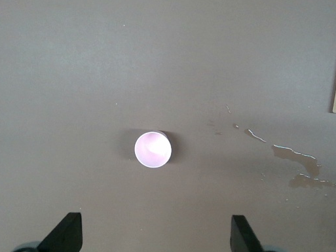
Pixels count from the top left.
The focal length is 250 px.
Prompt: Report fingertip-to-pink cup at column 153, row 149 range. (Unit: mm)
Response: Measured from the fingertips, the pink cup at column 153, row 149 is 429 millimeters away.

